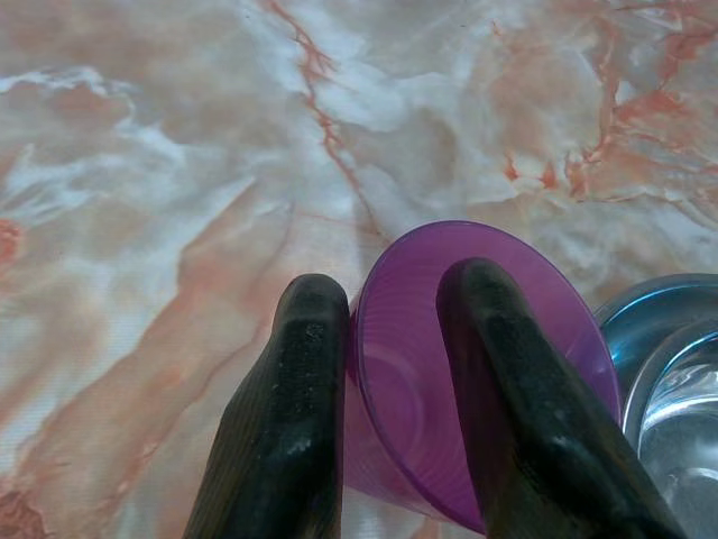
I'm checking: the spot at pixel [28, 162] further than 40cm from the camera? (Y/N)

N

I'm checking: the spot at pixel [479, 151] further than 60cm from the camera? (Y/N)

N

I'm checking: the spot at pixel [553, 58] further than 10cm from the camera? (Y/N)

Y

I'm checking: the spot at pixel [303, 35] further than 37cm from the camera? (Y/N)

N

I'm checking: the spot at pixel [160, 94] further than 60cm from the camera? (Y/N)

N

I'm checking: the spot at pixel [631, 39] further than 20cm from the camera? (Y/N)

Y

